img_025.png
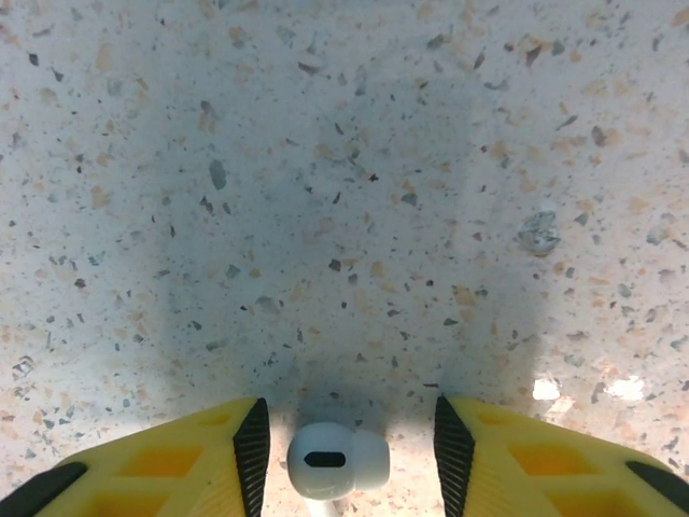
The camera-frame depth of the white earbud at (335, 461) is eight centimetres.
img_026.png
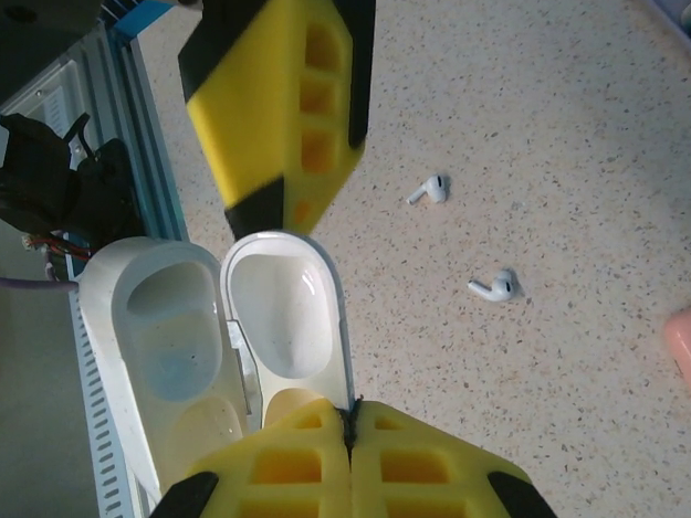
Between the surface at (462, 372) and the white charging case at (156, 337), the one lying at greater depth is the surface at (462, 372).
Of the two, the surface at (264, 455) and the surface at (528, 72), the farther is the surface at (528, 72).
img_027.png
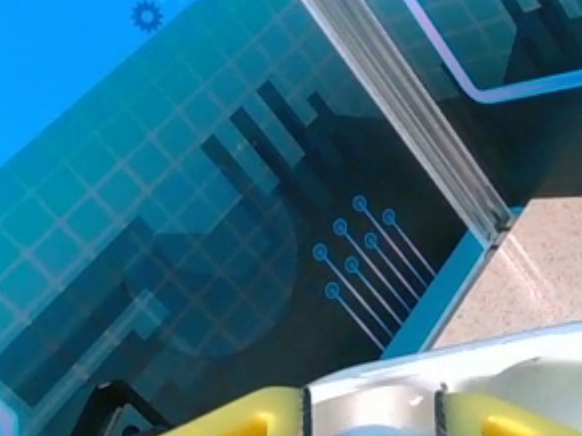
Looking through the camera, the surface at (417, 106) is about eighty-seven centimetres away.
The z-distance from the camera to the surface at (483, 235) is ninety-four centimetres.
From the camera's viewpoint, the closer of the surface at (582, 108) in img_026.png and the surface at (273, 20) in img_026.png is the surface at (273, 20) in img_026.png.
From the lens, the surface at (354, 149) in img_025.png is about eight centimetres away.
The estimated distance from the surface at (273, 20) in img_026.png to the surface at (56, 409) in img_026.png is fifty-one centimetres.
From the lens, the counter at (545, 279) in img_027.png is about seventy-six centimetres away.
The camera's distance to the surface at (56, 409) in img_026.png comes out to forty-six centimetres.
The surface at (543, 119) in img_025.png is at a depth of seven centimetres.
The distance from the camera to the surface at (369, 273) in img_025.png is nine centimetres.
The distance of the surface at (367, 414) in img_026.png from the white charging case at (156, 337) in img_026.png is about six centimetres.
